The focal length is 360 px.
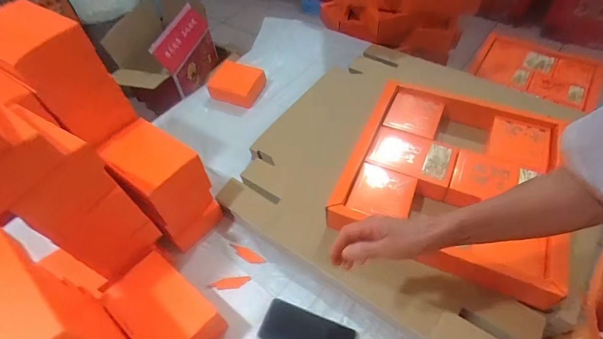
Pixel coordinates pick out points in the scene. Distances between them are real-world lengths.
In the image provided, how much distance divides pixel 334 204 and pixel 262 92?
0.551m

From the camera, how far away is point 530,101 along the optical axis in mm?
1226

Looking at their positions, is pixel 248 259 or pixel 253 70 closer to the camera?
pixel 248 259

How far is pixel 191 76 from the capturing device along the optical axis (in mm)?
1736

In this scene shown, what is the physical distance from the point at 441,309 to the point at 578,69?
47.38 inches

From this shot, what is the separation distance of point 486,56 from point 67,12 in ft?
6.065

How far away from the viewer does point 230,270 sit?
717 mm

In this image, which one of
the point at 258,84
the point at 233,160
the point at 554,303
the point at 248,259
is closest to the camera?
the point at 554,303

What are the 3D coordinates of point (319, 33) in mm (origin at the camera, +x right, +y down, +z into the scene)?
(64, -484, 1284)

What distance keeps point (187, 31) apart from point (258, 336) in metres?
1.502

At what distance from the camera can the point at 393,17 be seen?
3.739ft

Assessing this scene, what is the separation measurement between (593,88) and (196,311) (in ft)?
4.834

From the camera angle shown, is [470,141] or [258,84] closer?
[470,141]

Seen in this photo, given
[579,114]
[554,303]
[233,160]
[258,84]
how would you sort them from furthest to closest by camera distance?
[579,114] > [258,84] > [233,160] > [554,303]

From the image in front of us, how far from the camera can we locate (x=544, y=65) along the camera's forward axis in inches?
52.32

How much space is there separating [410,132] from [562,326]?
1.494 ft

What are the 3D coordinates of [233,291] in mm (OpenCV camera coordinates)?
(-132, 234, 694)

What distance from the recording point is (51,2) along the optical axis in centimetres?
163.2

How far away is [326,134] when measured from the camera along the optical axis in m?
1.113

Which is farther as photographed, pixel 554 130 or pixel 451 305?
pixel 554 130

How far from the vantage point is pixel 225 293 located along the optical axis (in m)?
0.690

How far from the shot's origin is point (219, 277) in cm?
70.8

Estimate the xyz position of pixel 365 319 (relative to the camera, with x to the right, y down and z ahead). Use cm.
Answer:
(11.5, 27.1, 65.0)
